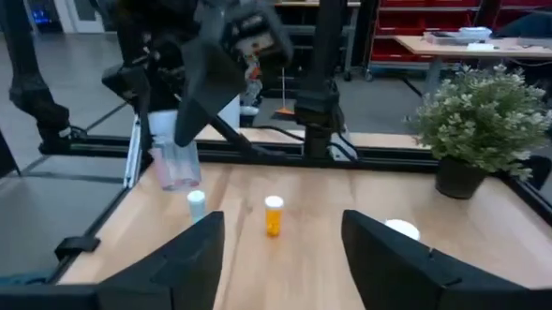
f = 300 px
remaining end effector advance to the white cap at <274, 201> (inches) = 12.1
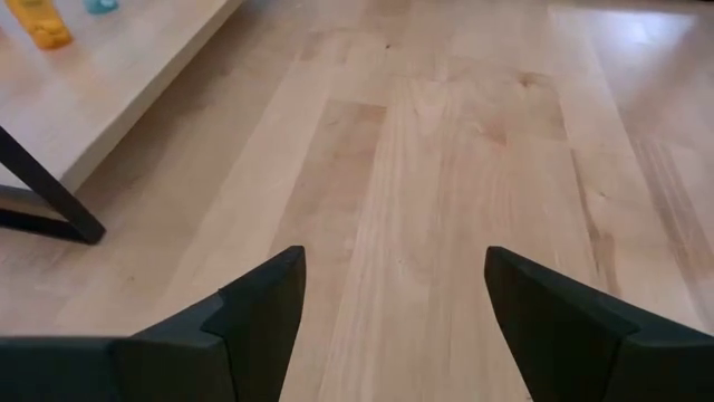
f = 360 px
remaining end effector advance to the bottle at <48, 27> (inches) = 6.8
